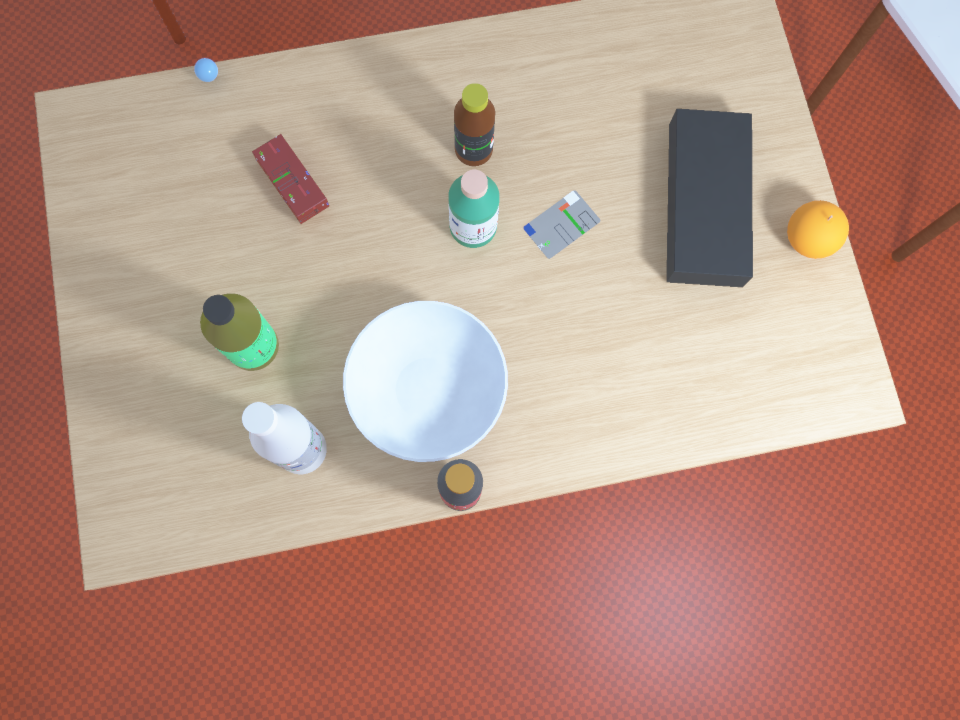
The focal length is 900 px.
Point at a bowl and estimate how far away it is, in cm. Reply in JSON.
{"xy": [425, 381], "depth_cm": 108.5}
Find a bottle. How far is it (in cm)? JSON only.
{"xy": [460, 484], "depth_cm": 92.0}
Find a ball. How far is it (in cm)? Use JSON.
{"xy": [206, 70], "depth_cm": 114.9}
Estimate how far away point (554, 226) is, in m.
1.137
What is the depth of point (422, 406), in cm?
107.8
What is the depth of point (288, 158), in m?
1.124
